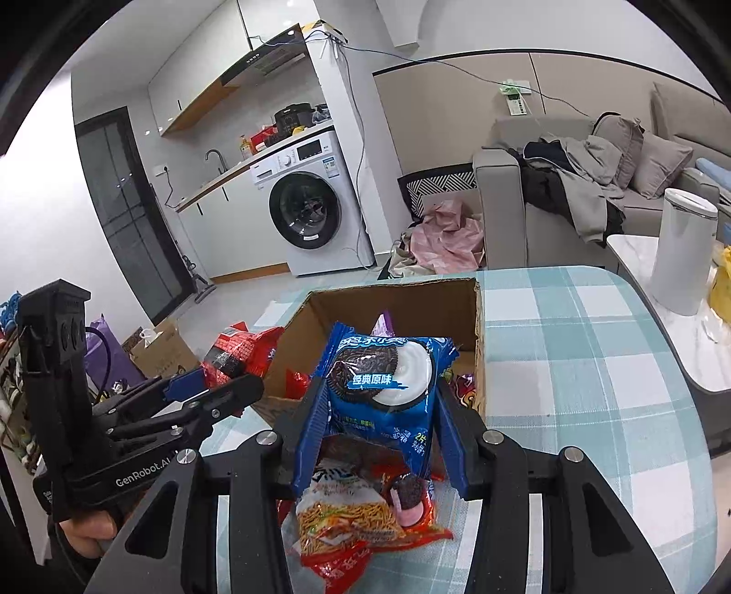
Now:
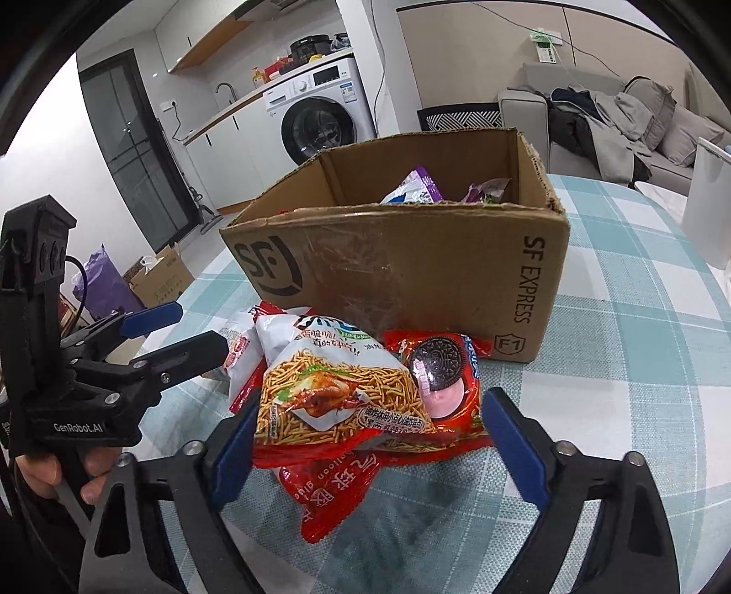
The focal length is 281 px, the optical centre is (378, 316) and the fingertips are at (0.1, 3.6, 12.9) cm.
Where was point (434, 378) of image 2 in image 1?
[404, 501]
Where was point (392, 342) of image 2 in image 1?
[376, 474]
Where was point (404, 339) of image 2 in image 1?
[384, 472]
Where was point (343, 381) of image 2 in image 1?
[345, 518]
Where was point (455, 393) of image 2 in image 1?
[417, 511]
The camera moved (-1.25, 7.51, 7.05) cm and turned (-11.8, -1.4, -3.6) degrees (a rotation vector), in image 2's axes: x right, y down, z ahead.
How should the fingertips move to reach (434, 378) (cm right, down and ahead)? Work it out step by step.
In image 1: (404, 501)
Lens distortion: too large to triangulate
Estimated depth ≈ 14.3 cm
Right of the camera ≈ 2.9 cm
Down from the camera ≈ 3.3 cm
From the fingertips = (right, down, depth) - fingertips = (2.9, 3.3, 14.3) - (0.1, 3.6, 12.9) = (2.8, -0.3, 1.4) cm
Between the fingers? maybe
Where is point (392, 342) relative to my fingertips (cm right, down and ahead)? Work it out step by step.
In image 1: (376, 474)
Lens distortion: too large to triangulate
Estimated depth ≈ 17.2 cm
Right of the camera = (x - centre x) · depth / focal length = (392 - 378) · 17.2 / 281 = 0.9 cm
Down from the camera = (y - centre y) · depth / focal length = (342 - 316) · 17.2 / 281 = 1.6 cm
From the fingertips = (right, down, depth) - fingertips = (0.9, 1.6, 17.2) - (0.1, 3.6, 12.9) = (0.8, -2.0, 4.3) cm
Between the fingers? no
